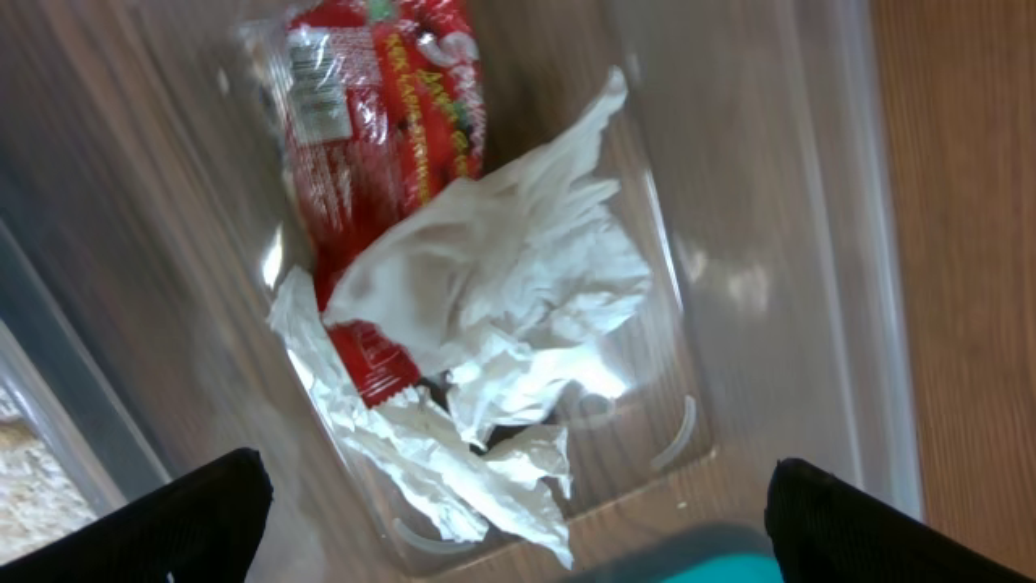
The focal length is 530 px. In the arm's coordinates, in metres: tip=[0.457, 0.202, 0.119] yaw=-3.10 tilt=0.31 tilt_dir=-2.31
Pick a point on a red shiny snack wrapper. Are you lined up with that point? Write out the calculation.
Red shiny snack wrapper: pixel (386, 110)
Spot straight below the gripper: (460, 330)
Offset right in the image ≈ -0.021 m
Offset up in the image ≈ 0.071 m
Image right, in the arm's axes = (cos(yaw), sin(yaw)) = (cos(-3.10), sin(-3.10)) = (-0.999, -0.042)
Image up, in the arm's axes = (-sin(yaw), cos(yaw)) = (0.042, -0.999)
Move = offset right * image right + offset up * image up = -0.021 * (-0.999, -0.042) + 0.071 * (0.042, -0.999) = (0.024, -0.070) m
New position = tip + move = (0.457, 0.202) + (0.024, -0.070) = (0.481, 0.132) m
Distance to move = sqrt(0.024^2 + (-0.070)^2) = 0.074 m
Lined up (within 0.02 m)? 0.074 >= 0.02, so no
